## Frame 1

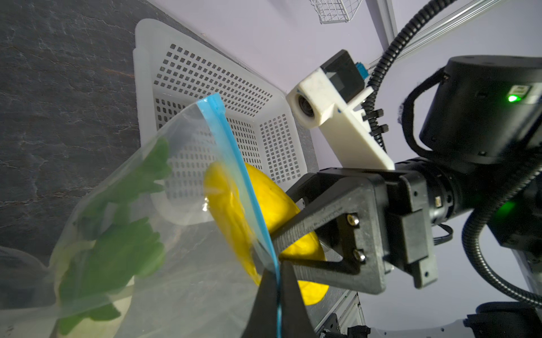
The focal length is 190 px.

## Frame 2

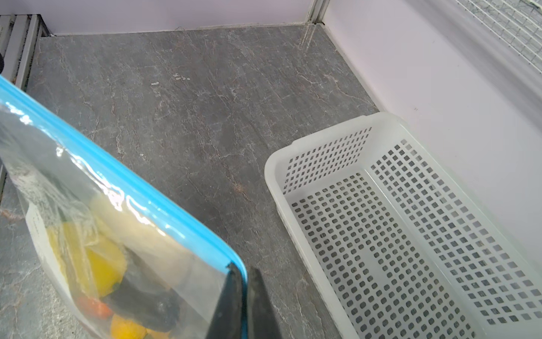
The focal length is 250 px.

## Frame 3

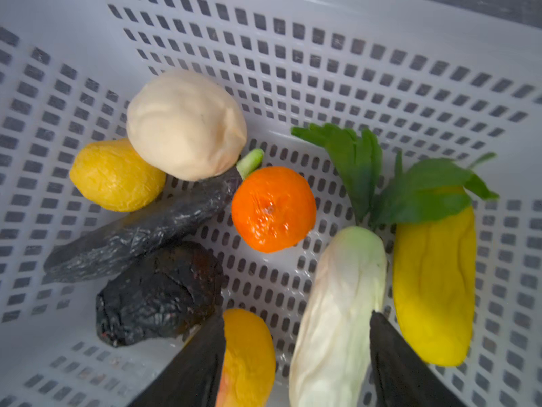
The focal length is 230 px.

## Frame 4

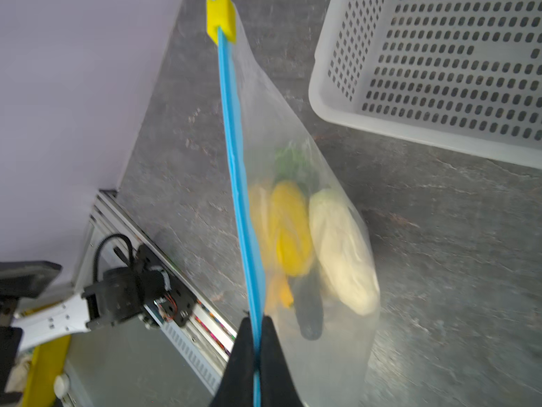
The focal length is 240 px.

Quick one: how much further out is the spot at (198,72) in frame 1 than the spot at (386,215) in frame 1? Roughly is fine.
approx. 23 cm
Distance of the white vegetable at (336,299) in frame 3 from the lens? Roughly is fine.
approx. 14 cm
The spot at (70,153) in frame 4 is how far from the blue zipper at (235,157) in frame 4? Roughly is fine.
approx. 65 cm
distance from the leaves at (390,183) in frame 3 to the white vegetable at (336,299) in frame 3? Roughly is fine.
approx. 9 cm
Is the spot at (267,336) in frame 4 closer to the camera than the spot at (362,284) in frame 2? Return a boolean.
true
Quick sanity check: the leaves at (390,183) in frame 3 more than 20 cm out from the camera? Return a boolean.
false
